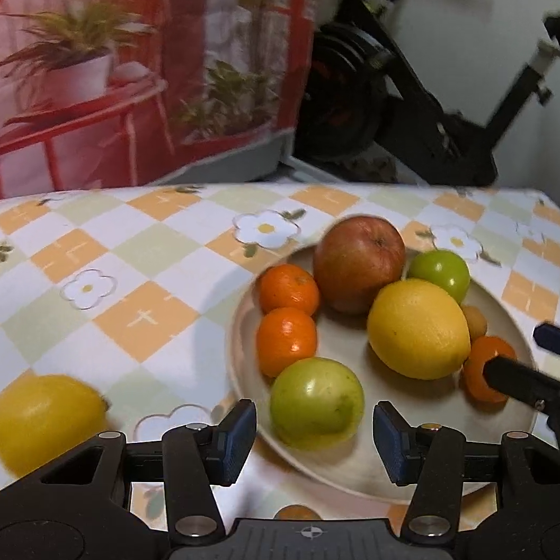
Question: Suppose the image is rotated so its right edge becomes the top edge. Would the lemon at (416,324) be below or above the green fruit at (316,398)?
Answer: above

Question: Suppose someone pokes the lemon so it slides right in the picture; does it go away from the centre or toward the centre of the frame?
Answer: away from the centre

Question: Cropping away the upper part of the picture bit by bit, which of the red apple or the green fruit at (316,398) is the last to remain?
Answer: the green fruit

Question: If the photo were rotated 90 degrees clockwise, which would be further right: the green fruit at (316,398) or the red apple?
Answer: the red apple

